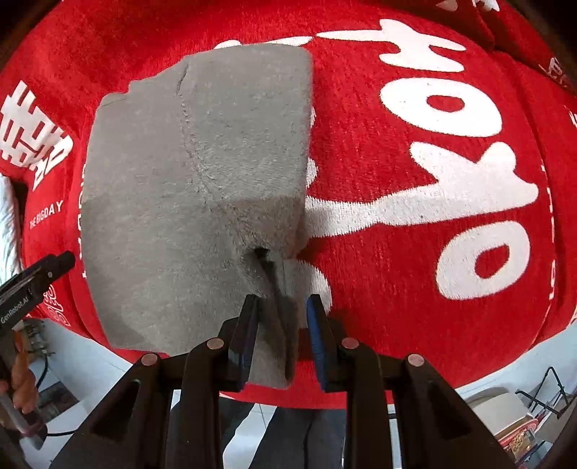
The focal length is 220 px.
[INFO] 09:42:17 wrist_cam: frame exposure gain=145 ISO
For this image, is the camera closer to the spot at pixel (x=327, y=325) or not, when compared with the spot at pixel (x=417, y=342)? yes
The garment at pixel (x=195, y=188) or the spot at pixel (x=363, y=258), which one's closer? the garment at pixel (x=195, y=188)
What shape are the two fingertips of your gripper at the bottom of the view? They are long, narrow and roughly rectangular.
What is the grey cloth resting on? It is resting on a red fabric printed with white letters and shapes.
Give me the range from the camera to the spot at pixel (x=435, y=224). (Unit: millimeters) 133 millimeters
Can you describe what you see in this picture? A folded grey cloth lies on a red fabric with white lettering and designs, with black gripper fingers reaching in from the bottom and part of another black device and a hand at the left.
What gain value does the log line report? The log line reports a gain of 145 ISO.
